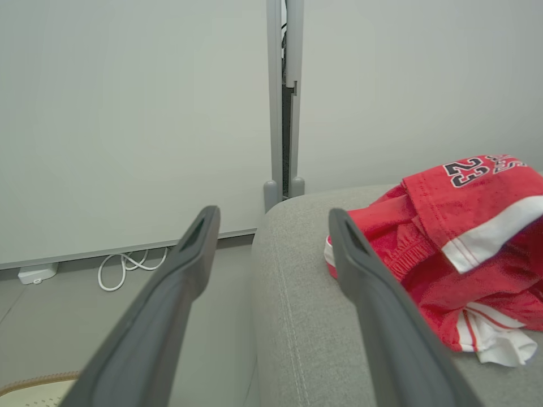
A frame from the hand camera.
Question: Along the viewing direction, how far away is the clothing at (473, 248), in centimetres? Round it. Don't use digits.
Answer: Twenty-two centimetres

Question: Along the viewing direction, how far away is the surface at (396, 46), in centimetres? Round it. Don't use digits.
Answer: Sixty-four centimetres

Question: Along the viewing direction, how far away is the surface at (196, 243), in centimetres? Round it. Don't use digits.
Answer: Nine centimetres

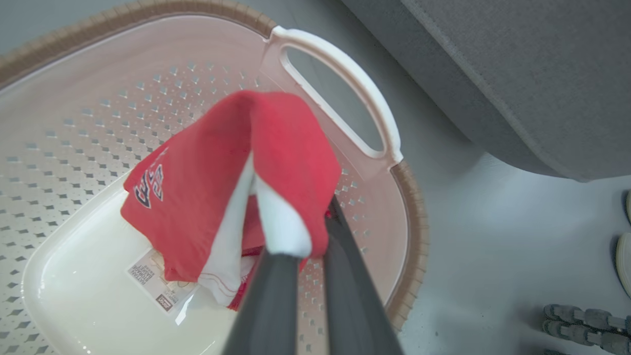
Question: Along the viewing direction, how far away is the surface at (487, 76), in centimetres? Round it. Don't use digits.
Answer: Twenty-three centimetres

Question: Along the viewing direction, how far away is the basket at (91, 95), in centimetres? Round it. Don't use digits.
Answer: Sixteen centimetres

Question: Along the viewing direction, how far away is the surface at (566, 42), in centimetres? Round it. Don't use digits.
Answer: Seventeen centimetres

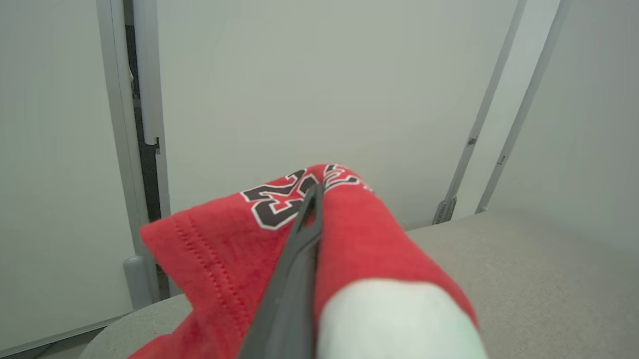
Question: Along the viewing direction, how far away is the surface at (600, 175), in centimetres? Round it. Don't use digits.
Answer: Sixty-eight centimetres

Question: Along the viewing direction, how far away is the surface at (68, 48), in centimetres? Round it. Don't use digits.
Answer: Thirty-eight centimetres

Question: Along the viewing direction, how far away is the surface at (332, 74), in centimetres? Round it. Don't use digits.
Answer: Sixty-one centimetres

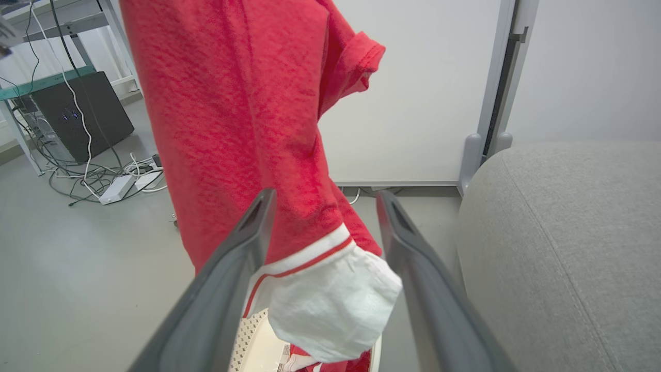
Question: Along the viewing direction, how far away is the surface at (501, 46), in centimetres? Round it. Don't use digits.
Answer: Fifty-seven centimetres

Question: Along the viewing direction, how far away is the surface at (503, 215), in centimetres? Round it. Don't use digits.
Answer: Thirty-six centimetres

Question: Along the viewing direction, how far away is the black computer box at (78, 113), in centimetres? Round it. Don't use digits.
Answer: One hundred forty-nine centimetres

